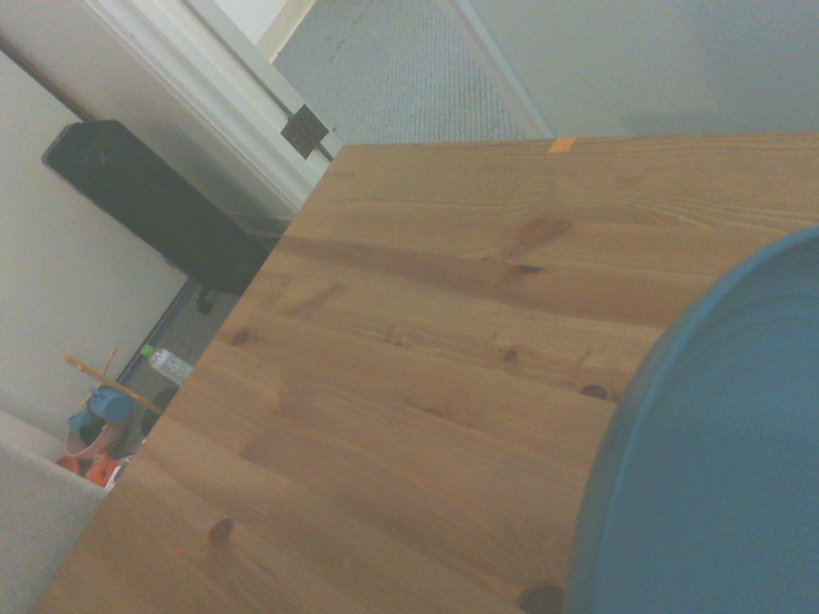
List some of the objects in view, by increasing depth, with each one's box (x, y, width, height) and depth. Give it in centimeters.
- clear plastic bottle: [141, 345, 52, 41], 203.5 cm
- blue cup: [88, 386, 45, 36], 216.1 cm
- orange plastic object: [84, 452, 34, 34], 218.1 cm
- blue cup: [68, 409, 28, 26], 226.0 cm

